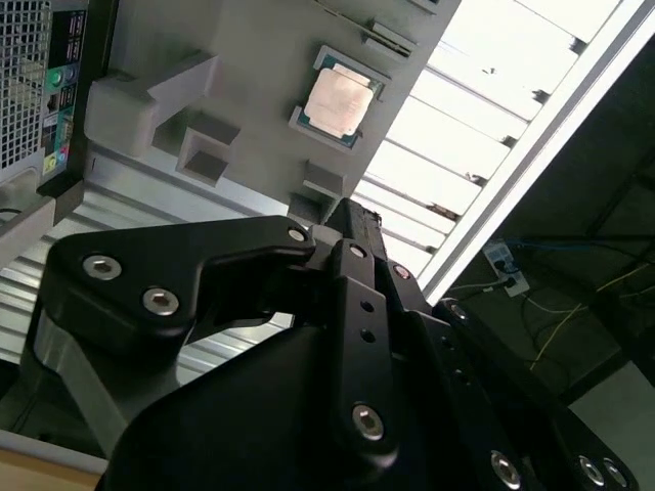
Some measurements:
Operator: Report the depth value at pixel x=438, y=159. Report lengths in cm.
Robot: 34.2
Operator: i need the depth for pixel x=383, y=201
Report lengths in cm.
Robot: 36.5
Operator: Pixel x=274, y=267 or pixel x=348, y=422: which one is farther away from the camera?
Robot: pixel x=274, y=267
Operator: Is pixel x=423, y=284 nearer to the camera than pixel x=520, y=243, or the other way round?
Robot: pixel x=423, y=284
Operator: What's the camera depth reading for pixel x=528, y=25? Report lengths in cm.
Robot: 28.8
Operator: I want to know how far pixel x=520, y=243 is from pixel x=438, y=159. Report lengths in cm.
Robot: 105.7
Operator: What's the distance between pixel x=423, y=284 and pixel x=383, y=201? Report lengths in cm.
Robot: 10.3
